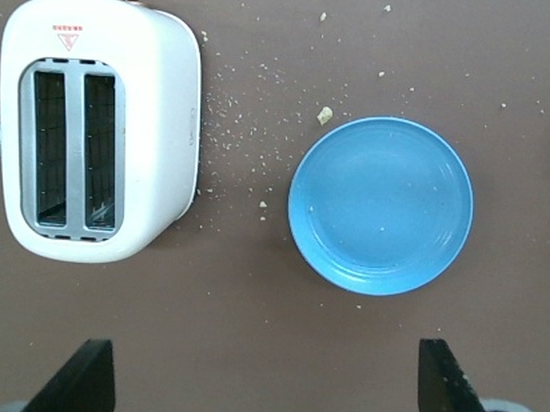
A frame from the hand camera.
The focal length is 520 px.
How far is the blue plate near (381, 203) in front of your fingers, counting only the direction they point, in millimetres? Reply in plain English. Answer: Projected onto the approach axis, the distance from the fingertips to the blue plate near (381, 203) comes to 412 mm.
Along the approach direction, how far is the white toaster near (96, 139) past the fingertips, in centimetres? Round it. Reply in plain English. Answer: Projected onto the approach axis, the distance from the fingertips to the white toaster near (96, 139) comes to 28 cm.
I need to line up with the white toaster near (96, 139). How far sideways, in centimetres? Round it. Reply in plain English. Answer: Compared with the fingertips, the white toaster near (96, 139) sits off to the side by 16 cm left.
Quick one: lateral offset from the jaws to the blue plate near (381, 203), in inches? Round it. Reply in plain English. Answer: Measured left/right from the fingertips, the blue plate near (381, 203) sits 4 in right.
